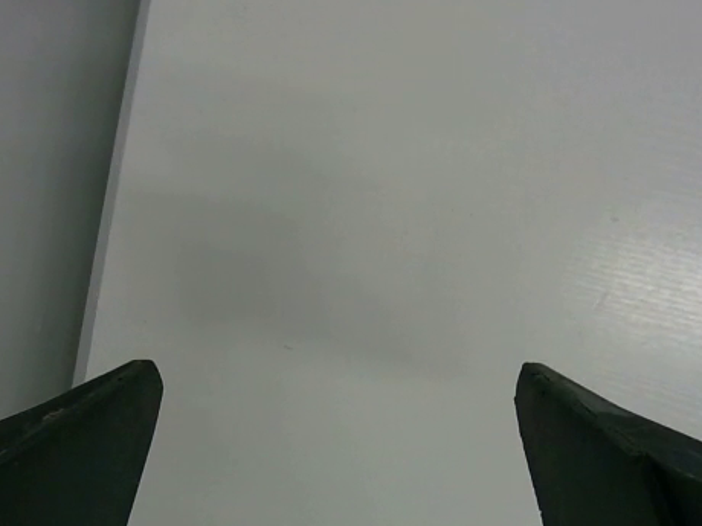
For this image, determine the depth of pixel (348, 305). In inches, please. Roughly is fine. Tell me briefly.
Depth: 13 inches.
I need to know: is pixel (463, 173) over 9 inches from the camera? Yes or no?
Yes
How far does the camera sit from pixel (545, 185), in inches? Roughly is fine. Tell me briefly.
About 12 inches.
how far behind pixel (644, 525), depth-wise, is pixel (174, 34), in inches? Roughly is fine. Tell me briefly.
By about 11 inches.
